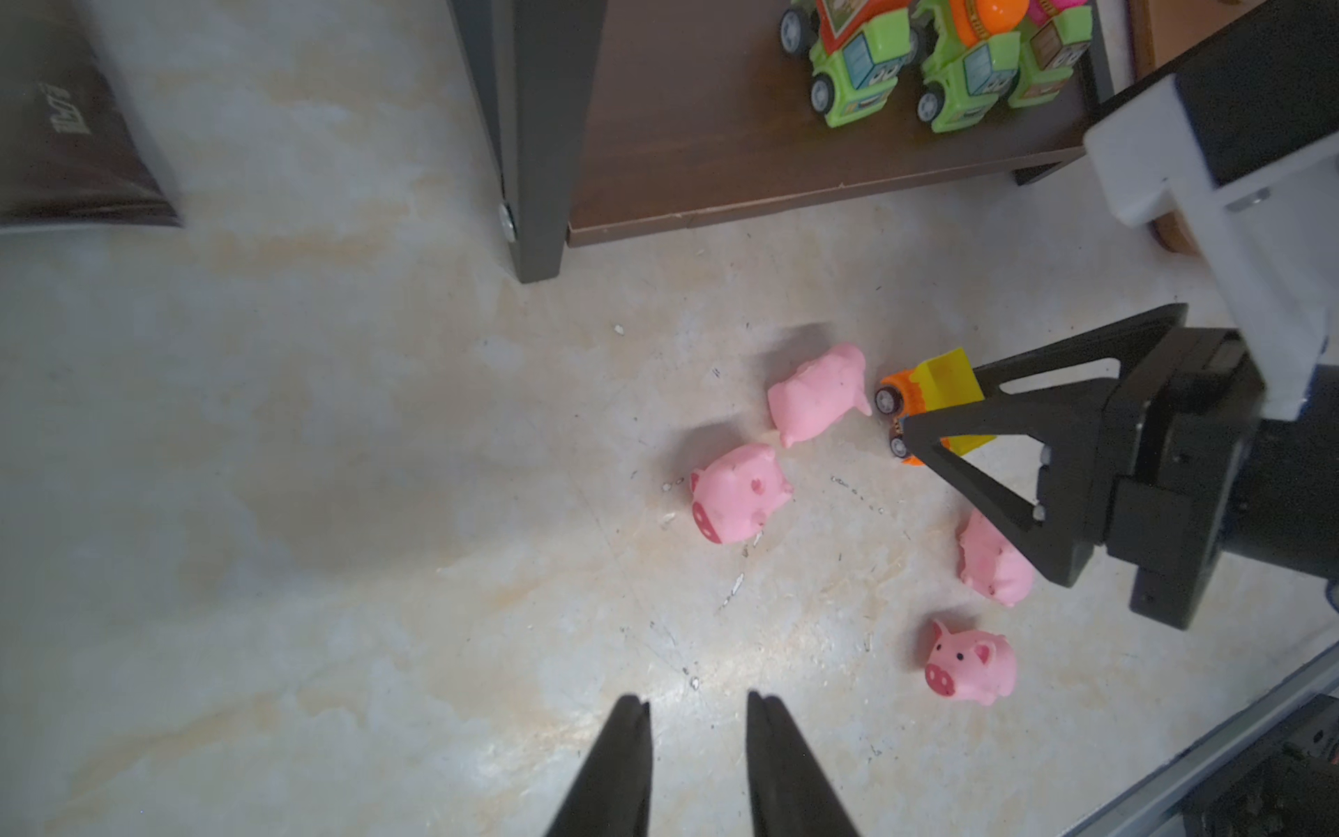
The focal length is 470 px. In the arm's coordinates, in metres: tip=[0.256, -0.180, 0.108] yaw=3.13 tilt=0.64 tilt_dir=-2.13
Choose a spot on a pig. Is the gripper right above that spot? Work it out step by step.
Pig: pixel (811, 399)
Where the gripper would land: (593, 586)
Offset right in the image ≈ 0.083 m
Offset up in the image ≈ 0.069 m
Image right, in the arm's axes = (cos(yaw), sin(yaw)) = (cos(3.13), sin(3.13)) = (-1.000, 0.012)
Image up, in the arm's axes = (-sin(yaw), cos(yaw)) = (-0.012, -1.000)
Move = offset right · image right + offset up · image up = 0.083 · (-1.000, 0.012) + 0.069 · (-0.012, -1.000) = (-0.084, -0.068) m
Goal = tip + move = (0.256, -0.180) + (-0.084, -0.068) = (0.172, -0.248) m
Length of the move = √((-0.084)² + (-0.068)²) = 0.108 m
Lined up (within 0.02 m)? 0.108 ≥ 0.02, so no
